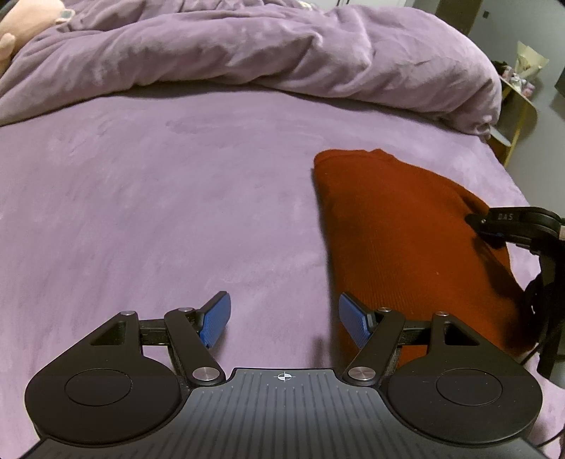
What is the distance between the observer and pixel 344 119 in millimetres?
399

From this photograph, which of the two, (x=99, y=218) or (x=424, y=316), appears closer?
(x=424, y=316)

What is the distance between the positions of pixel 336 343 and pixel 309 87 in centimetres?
40.4

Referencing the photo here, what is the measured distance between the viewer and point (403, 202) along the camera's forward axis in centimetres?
22.5

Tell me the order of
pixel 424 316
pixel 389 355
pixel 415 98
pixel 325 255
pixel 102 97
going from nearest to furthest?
pixel 389 355 < pixel 424 316 < pixel 325 255 < pixel 102 97 < pixel 415 98

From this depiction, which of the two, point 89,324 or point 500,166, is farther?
point 500,166

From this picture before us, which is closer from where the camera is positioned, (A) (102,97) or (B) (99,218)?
(B) (99,218)

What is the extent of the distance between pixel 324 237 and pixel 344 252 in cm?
3.6

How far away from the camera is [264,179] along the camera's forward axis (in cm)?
27.7

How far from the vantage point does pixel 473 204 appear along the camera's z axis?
0.259m

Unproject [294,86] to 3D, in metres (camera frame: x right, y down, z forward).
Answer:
(0.019, -0.256, 0.410)

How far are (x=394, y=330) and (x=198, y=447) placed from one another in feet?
0.240

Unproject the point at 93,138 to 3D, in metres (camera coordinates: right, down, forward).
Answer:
(-0.266, -0.135, 0.283)

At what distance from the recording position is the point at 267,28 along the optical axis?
1.126 ft

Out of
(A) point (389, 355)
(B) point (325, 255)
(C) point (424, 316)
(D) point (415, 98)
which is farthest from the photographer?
(D) point (415, 98)

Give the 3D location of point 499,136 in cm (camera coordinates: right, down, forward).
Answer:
(163.4, -74.3, 139.8)

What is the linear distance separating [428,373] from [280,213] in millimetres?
208

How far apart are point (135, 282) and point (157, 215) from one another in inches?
2.78

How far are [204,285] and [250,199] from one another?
100 mm

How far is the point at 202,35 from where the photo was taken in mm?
325

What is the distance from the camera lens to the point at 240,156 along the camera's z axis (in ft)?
0.966

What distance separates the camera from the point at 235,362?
163 mm

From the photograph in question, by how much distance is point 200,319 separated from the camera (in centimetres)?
10.1
